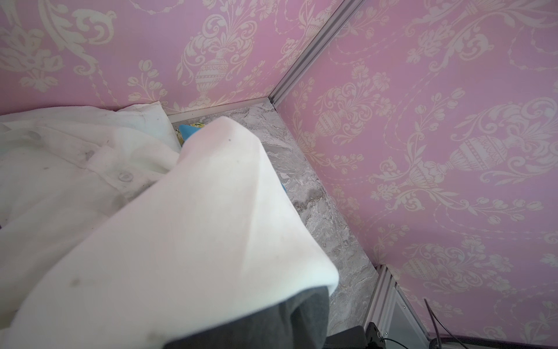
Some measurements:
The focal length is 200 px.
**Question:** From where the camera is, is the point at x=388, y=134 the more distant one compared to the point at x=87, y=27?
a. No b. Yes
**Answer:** b.

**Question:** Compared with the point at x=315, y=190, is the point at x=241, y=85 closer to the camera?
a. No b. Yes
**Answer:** b.

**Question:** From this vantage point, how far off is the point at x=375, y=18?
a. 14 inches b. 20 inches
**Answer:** b.

